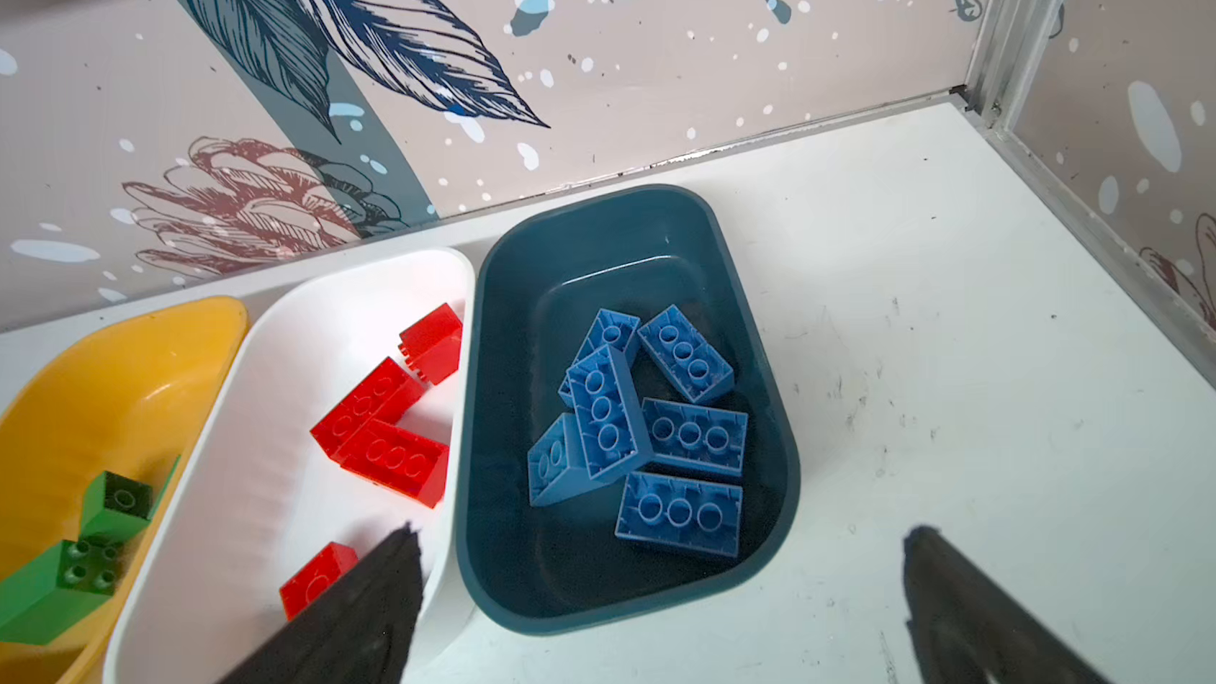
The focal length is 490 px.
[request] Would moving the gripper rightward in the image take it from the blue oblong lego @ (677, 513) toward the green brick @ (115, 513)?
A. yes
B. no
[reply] B
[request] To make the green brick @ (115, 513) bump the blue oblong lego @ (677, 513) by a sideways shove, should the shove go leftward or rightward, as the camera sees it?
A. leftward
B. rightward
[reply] B
